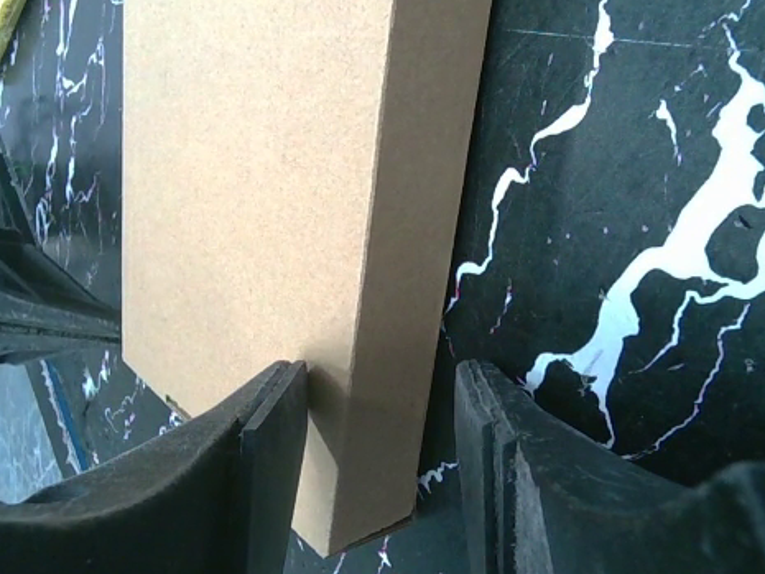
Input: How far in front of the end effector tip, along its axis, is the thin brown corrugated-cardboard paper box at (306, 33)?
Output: around 2.0 inches
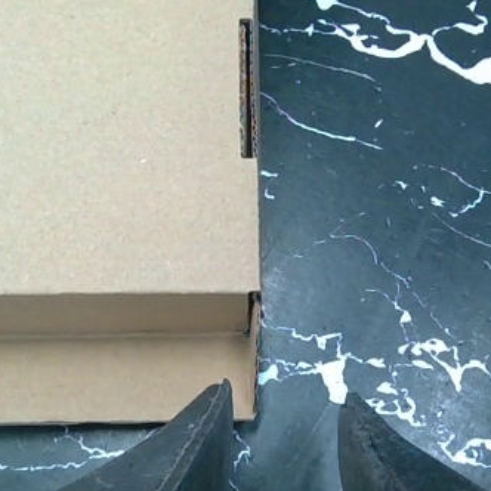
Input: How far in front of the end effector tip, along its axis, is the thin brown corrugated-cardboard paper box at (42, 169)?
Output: around 2.1 inches
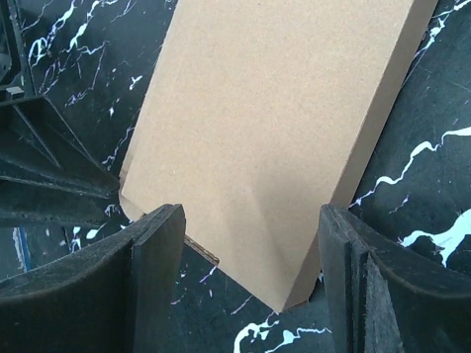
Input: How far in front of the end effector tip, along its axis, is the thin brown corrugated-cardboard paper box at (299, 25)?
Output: around 3.4 inches
